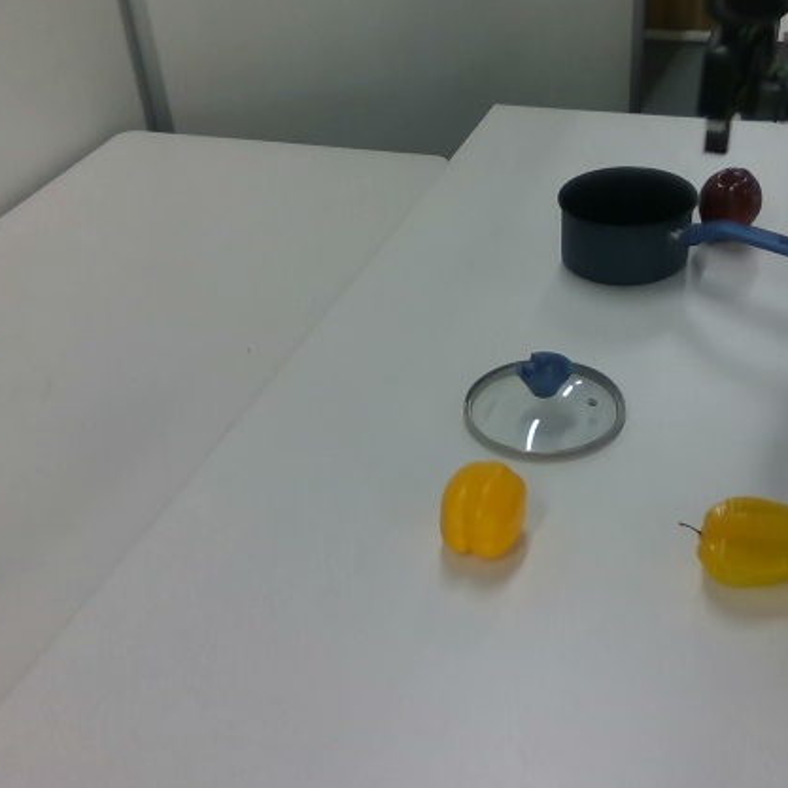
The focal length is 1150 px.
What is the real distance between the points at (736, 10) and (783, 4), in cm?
4.1
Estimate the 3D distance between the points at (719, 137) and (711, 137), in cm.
0.7
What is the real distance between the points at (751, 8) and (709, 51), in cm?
4.8
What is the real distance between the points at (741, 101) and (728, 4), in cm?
14.3
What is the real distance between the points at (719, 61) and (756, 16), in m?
0.05
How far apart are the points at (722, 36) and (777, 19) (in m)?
0.05
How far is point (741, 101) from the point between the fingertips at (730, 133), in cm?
4.5
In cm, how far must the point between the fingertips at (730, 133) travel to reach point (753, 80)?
5.6
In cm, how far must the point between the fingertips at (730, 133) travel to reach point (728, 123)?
6.0
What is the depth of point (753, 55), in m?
1.00
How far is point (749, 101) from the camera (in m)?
1.09
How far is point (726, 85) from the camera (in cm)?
97.6
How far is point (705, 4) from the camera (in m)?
0.99
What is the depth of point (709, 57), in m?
0.97
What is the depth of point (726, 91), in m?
0.98
